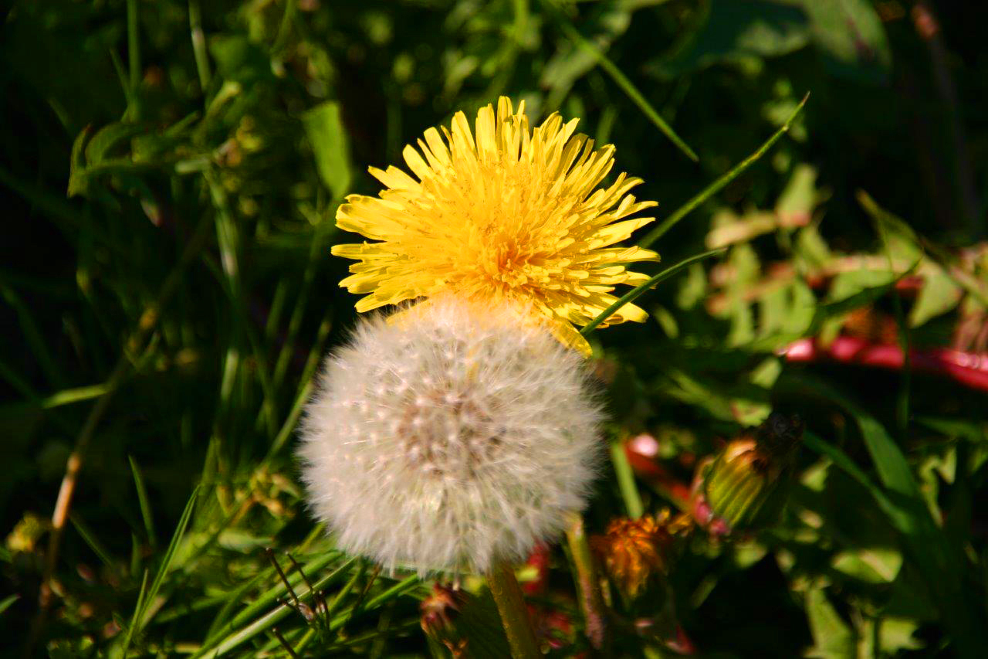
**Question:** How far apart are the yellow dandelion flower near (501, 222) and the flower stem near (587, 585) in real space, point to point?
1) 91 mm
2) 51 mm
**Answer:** 2

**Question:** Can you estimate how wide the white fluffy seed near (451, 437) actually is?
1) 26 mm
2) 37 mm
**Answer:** 2

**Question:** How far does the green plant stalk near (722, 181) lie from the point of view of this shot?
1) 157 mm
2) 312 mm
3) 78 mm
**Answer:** 1

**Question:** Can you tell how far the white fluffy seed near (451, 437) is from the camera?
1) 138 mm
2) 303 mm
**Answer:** 1

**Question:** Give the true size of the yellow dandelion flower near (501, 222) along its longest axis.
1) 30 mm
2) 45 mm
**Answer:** 2

